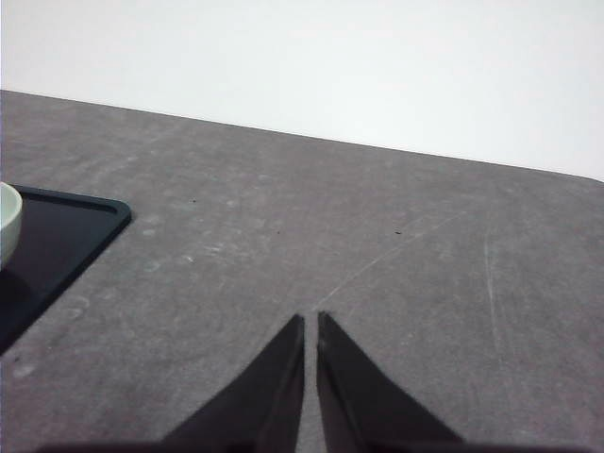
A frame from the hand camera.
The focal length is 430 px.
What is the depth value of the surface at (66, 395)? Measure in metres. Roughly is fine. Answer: 0.25 m
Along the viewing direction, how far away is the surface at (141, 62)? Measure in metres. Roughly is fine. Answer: 0.68 m
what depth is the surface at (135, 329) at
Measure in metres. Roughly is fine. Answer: 0.30 m
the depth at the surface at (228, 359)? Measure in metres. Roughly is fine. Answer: 0.29 m
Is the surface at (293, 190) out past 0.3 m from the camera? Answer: Yes
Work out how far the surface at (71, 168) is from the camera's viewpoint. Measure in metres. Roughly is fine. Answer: 0.50 m
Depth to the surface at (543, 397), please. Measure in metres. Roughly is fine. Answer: 0.29 m
